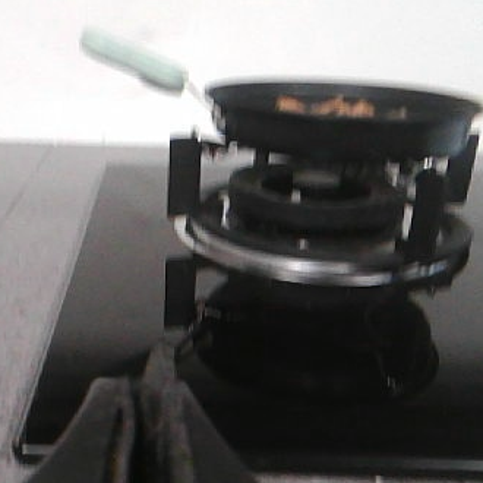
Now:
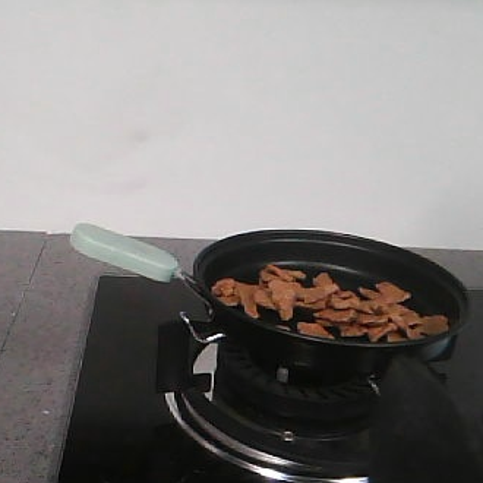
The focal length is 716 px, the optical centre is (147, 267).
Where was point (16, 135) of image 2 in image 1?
[22, 35]
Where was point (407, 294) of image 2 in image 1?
hidden
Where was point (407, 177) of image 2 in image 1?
[415, 73]
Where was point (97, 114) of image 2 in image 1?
[102, 12]
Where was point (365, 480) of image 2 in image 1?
[385, 279]
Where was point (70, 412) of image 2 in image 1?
[81, 246]
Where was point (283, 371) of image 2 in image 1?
[297, 191]
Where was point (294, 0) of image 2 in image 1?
out of view
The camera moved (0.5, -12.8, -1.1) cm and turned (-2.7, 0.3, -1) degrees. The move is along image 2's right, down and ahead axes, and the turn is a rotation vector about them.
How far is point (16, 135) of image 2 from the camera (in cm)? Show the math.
In image 1: (22, 35)
Lens distortion: small
Without the rotation = (22, 35) rotated by (2.7, -0.3, 1) degrees = (20, -5)
Shift in y = -5 - 135 = -140 px
Pixels from centre = -5 - 267 = -272 px
Depth = (focal length * move down - pixels from centre * move ahead) / shift = (716 * (-12.8) - (-272) * (-1.1)) / (-140) = (-9164.8 - 299.2) / (-140) = -9464 / (-140) = 67.6 cm
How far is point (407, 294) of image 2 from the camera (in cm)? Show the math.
In image 1: hidden, so can't triangulate
Depth: about 47.7 cm
